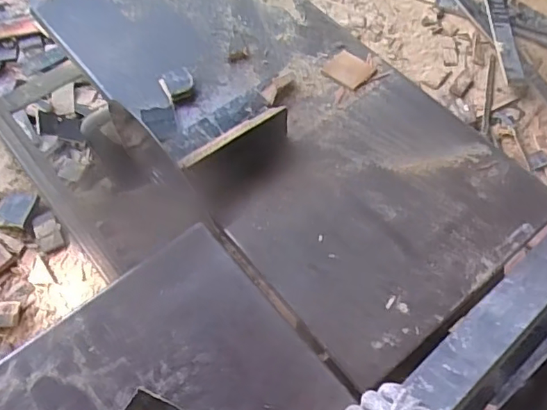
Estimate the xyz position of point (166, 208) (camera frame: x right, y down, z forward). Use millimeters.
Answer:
(-145, 5, 736)

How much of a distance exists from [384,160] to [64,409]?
52.1 cm

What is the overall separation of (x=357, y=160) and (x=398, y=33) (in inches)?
48.31

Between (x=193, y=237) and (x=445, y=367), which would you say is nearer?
(x=445, y=367)

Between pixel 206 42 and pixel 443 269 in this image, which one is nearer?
pixel 443 269

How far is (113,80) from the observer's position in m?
0.829

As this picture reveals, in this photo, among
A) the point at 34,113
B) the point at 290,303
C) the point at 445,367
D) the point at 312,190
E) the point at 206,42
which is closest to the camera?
the point at 445,367

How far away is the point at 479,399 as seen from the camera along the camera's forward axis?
2.045 ft

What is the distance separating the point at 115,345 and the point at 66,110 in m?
0.990

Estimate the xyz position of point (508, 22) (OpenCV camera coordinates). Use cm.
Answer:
(78.0, -60.5, 179.8)

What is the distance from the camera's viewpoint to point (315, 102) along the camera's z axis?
2.708 feet

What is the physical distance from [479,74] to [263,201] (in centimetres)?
131.4

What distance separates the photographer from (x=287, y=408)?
62.2cm

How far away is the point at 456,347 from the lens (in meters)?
0.596

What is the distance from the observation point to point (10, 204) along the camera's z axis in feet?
2.727

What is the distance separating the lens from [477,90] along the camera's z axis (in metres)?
1.753

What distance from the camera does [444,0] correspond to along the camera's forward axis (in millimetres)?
1876

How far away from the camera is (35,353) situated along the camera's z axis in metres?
0.664

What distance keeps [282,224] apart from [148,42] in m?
0.391

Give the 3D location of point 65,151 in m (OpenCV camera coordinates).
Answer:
(-0.548, -0.142, 1.430)

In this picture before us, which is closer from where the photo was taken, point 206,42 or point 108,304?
point 108,304

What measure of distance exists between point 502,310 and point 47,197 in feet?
2.113

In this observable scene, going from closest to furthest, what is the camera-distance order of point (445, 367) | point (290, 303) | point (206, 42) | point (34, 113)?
point (445, 367)
point (290, 303)
point (206, 42)
point (34, 113)
